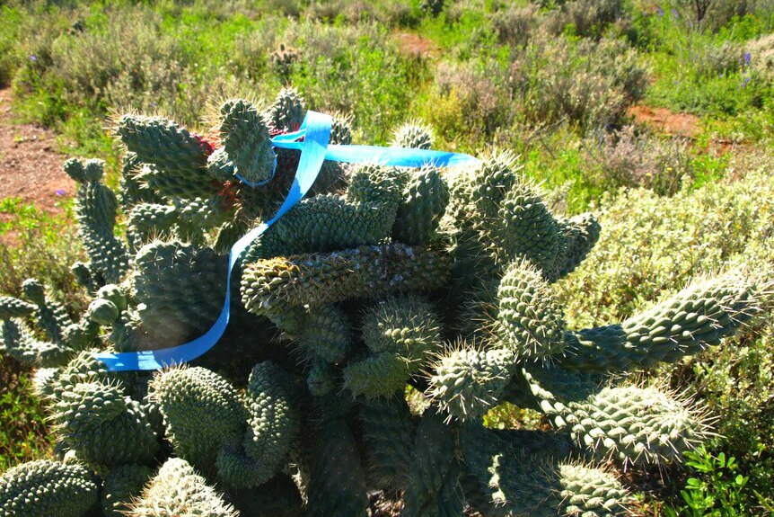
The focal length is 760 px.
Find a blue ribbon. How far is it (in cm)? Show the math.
Position in the image: (297, 191)
Endpoints: (109, 369), (375, 146)
Apparent size = sqrt((375 - 109)^2 + (369 - 146)^2) = 347 px
True size ≈ 42.6 cm
Distance from the camera = focal length * true size / apparent size = 760 * 42.6 / 347 = 93.3 cm
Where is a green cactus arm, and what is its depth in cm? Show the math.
Position in the image: (340, 276)
Endpoints: (241, 287), (448, 263)
Apparent size = sqrt((448 - 241)^2 + (287 - 263)^2) = 208 px
True size ≈ 23.7 cm
Distance from the camera = focal length * true size / apparent size = 760 * 23.7 / 208 = 86.6 cm
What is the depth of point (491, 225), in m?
0.90
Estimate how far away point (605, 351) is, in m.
0.88
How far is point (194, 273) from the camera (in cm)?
93.4
